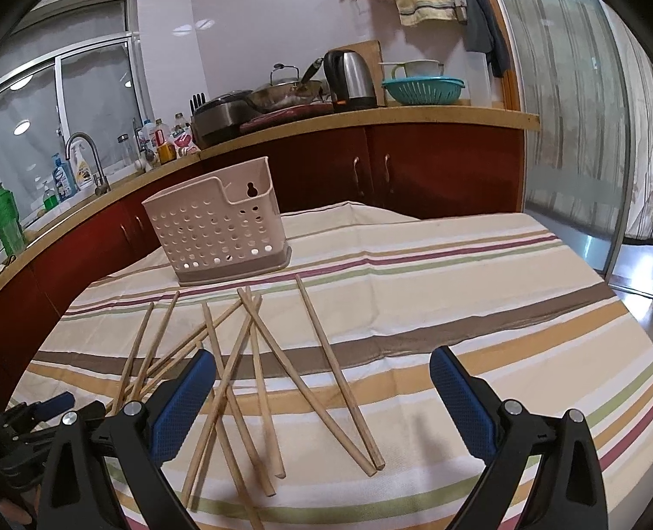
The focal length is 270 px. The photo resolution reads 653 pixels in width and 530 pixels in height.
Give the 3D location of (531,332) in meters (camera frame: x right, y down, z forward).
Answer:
(0.191, 0.060, 0.184)

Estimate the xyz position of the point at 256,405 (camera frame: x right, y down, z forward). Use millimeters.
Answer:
(-55, 112, 184)

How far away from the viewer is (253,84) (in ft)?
4.046

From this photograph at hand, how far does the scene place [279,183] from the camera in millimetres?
812

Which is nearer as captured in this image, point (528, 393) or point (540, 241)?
point (528, 393)

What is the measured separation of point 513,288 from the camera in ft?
0.780

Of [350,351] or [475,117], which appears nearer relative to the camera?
[350,351]

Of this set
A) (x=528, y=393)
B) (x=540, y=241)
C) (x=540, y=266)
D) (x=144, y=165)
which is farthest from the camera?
(x=144, y=165)

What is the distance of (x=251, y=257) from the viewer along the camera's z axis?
34.6cm

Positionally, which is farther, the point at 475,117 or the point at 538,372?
the point at 475,117

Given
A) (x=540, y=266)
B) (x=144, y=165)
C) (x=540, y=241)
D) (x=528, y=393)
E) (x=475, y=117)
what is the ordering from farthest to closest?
(x=144, y=165)
(x=475, y=117)
(x=540, y=241)
(x=540, y=266)
(x=528, y=393)

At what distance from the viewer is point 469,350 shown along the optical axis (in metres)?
0.189

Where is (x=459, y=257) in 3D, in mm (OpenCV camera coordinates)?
(168, -11, 306)

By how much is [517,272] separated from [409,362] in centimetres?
19.0

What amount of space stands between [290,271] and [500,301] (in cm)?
25.6

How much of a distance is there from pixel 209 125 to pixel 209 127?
0.013 meters

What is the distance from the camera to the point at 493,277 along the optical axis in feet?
0.852

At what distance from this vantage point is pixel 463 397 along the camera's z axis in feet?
0.254

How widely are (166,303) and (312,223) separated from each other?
0.296 meters

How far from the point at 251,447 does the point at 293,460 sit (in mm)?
33

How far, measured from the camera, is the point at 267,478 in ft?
0.426

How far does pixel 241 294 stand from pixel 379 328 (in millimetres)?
162

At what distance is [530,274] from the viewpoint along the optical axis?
9.83 inches
